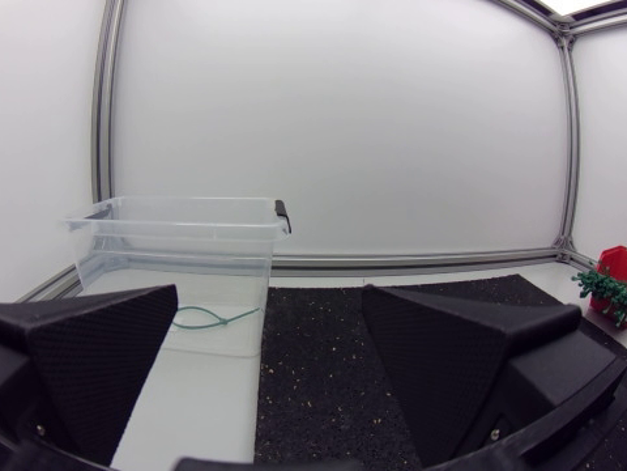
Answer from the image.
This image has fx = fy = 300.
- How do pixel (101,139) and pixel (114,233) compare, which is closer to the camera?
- pixel (114,233)
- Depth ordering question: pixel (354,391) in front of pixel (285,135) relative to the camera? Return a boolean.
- true
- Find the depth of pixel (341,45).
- 532 millimeters
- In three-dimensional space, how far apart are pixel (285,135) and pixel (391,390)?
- 492 millimeters
